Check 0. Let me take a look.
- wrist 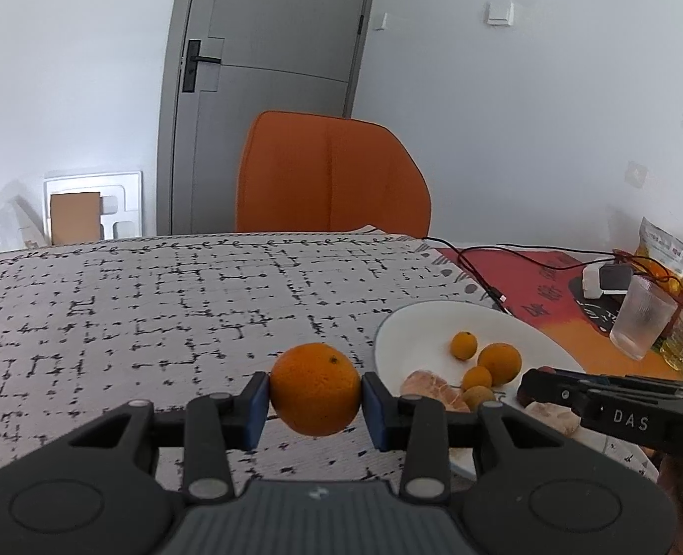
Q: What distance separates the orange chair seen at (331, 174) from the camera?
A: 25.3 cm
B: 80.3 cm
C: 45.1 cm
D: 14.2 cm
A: B
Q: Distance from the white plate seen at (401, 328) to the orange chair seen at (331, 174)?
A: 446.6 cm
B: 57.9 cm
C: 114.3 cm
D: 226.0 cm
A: B
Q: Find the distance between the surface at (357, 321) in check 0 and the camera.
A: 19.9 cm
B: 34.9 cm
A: B
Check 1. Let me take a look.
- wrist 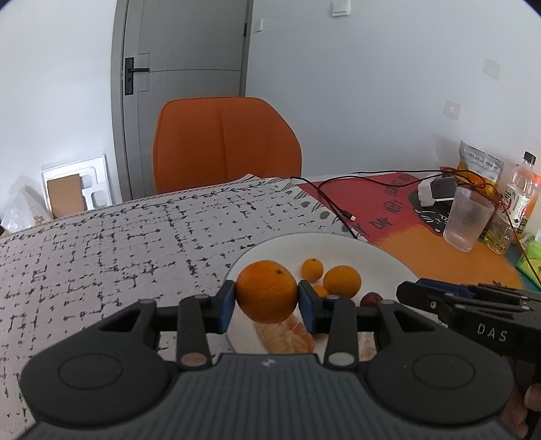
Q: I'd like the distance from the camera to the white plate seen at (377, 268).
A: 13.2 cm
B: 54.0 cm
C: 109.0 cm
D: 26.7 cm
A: D
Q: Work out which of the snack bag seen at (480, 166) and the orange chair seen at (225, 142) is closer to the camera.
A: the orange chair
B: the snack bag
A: B
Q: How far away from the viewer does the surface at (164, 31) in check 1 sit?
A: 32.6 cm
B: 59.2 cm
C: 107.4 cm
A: C
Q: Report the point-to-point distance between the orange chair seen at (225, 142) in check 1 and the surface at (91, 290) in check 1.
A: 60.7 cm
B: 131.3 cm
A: A
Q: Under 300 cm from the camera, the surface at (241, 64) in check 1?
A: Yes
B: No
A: A
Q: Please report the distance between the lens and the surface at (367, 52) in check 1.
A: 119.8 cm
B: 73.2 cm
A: B
